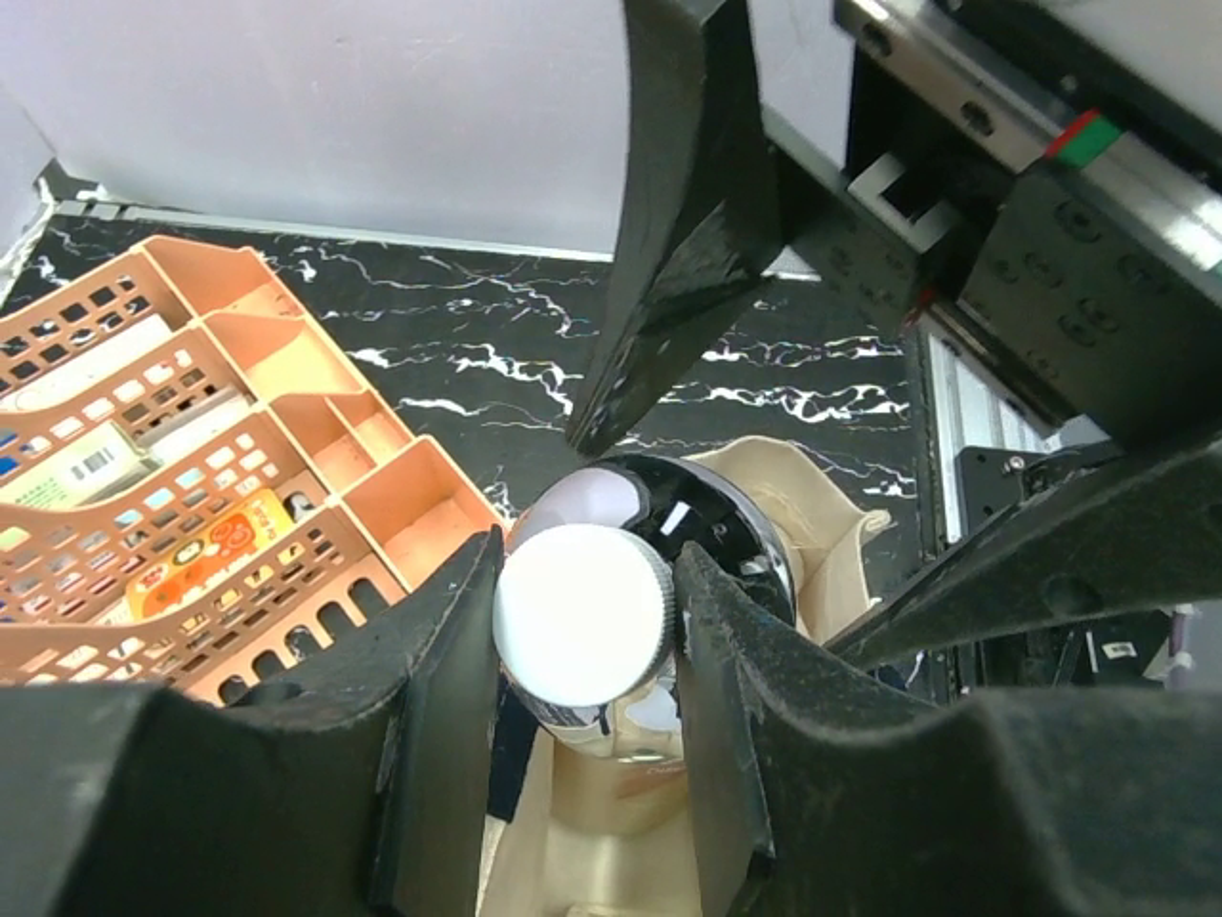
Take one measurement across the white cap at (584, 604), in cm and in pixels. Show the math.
Real span: about 3.0 cm
Endpoints: (584, 524), (584, 705)
Apparent span = 705 - 524 = 181 px
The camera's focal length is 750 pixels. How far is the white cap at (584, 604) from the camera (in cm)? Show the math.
Depth = focal length * real span / apparent span = 750 * 3.0 / 181 = 12.4 cm
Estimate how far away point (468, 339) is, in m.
0.57
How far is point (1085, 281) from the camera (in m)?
0.10
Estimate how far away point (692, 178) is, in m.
0.14
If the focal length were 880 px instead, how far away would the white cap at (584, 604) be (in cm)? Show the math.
Depth = focal length * real span / apparent span = 880 * 3.0 / 181 = 14.6 cm
